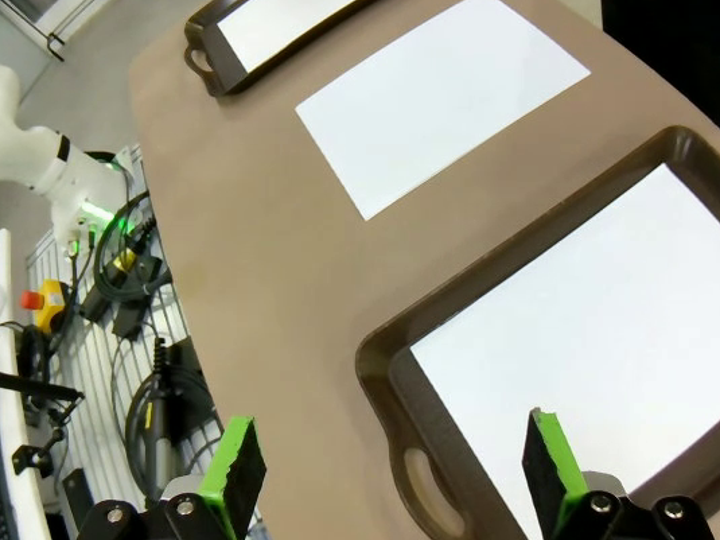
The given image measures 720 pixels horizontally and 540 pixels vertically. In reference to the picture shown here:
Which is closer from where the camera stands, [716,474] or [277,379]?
[716,474]

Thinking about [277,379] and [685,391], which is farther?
[277,379]

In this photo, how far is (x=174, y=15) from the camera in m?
2.791

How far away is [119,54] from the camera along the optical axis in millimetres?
2911

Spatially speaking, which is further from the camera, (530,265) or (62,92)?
(62,92)

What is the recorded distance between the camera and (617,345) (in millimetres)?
361

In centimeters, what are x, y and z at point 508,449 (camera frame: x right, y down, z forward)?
(12.0, 14.6, 36.7)

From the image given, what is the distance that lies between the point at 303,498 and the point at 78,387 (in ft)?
1.988

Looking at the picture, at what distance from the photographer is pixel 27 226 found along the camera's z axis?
2581 millimetres

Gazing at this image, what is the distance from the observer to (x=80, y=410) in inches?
30.77

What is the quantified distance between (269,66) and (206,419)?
508mm

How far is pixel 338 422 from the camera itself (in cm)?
43.9

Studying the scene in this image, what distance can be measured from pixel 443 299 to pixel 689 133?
285 millimetres

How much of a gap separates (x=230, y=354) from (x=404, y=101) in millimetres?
346

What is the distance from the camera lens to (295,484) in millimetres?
434

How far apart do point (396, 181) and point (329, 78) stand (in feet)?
0.663

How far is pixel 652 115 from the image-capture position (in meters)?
0.419

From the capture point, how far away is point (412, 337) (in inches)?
16.82

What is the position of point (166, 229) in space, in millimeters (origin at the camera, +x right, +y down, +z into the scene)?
(-263, -55, 623)

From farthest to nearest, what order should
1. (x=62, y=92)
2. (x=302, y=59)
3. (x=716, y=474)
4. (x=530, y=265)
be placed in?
(x=62, y=92), (x=302, y=59), (x=530, y=265), (x=716, y=474)

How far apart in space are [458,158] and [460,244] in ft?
0.321

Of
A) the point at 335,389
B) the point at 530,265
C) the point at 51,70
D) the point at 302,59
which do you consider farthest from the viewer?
the point at 51,70

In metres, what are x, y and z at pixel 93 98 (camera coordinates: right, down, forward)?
(-1.815, -1.151, 2.817)
